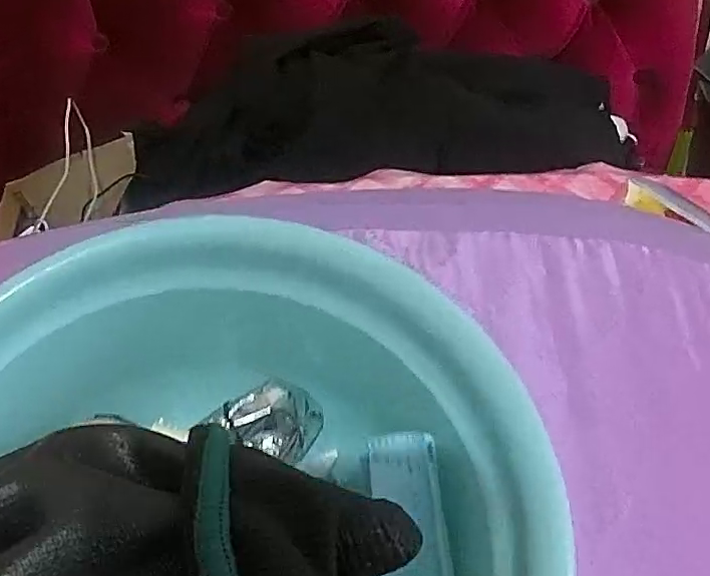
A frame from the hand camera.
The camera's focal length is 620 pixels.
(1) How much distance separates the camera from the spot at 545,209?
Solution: 14.5 inches
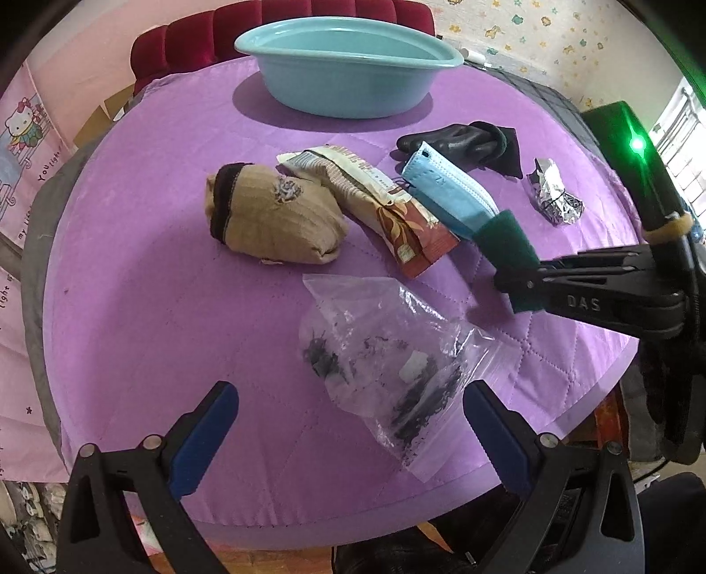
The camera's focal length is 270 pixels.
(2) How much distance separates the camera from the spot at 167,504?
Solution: 1.6 inches
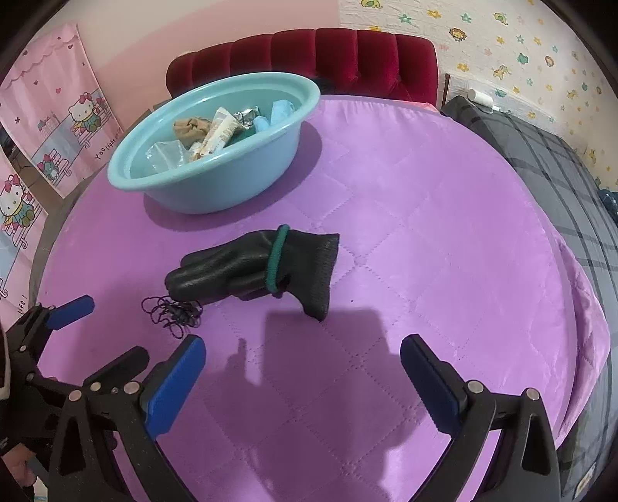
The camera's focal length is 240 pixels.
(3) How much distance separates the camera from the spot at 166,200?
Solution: 8.1 inches
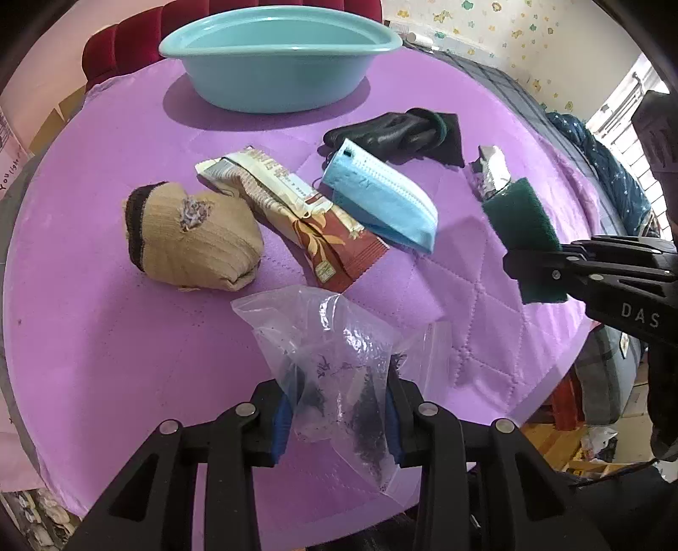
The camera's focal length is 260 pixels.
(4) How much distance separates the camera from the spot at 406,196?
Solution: 6.5 inches
